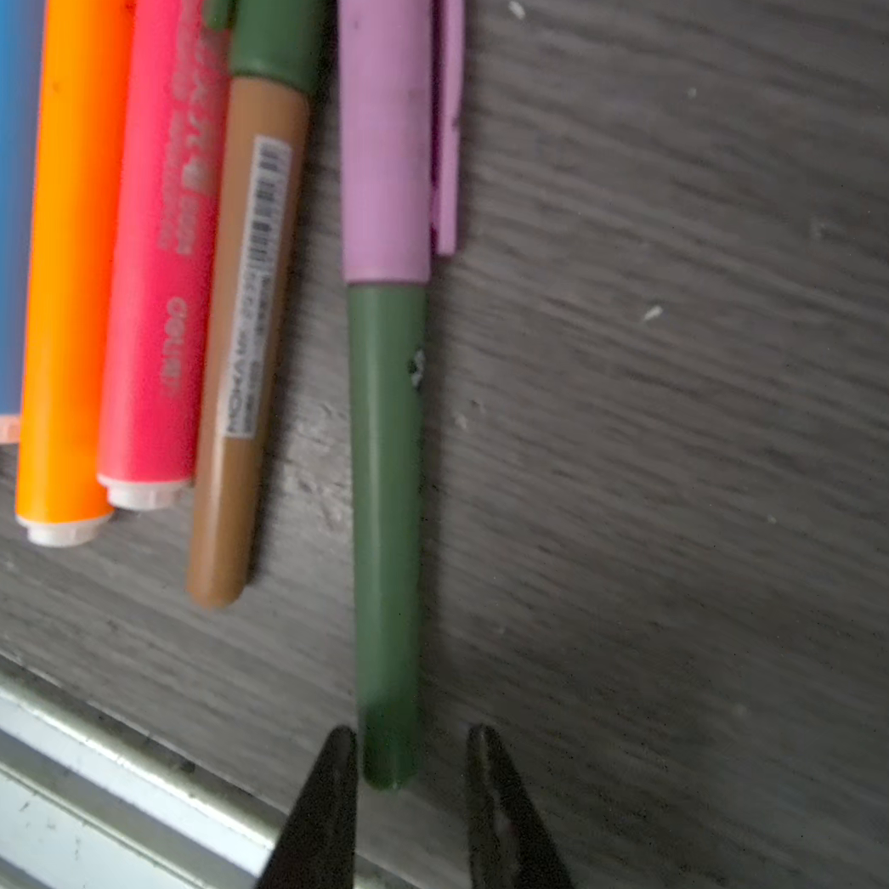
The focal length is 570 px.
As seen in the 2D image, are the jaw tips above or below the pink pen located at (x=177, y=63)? below
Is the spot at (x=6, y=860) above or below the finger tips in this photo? below
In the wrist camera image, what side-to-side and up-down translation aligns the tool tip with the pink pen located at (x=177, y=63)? 1.4 in to the left / 3.7 in up
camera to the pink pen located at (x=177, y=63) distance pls roughly 3.1 in
